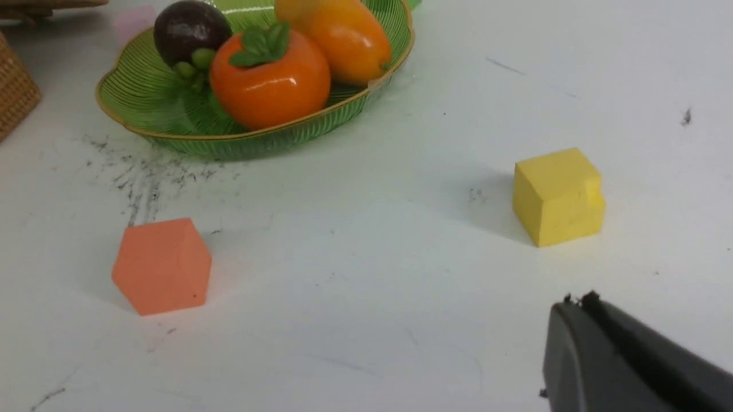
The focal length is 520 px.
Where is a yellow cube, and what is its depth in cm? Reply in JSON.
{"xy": [558, 203], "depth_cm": 25.8}
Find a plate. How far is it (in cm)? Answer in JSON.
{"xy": [176, 116], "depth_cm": 40.8}
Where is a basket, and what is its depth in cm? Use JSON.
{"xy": [19, 89], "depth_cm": 45.1}
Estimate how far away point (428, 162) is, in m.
0.34
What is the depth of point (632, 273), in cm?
26.0
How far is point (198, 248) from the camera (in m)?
0.28
